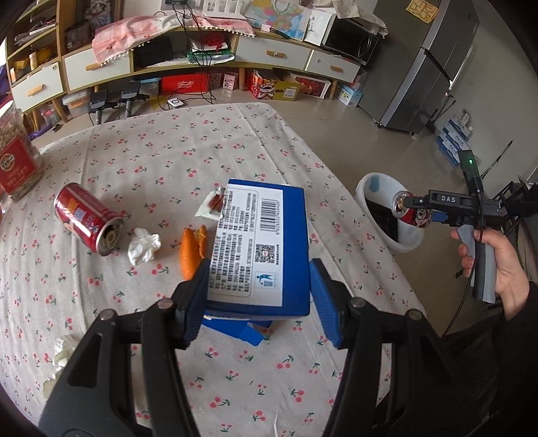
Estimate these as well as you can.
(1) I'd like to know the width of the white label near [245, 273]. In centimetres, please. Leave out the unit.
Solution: 3.9
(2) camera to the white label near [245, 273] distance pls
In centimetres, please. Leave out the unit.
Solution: 10.6
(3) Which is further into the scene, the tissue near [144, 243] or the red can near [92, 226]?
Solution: tissue
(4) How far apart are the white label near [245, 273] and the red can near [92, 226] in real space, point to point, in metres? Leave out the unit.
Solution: 0.160
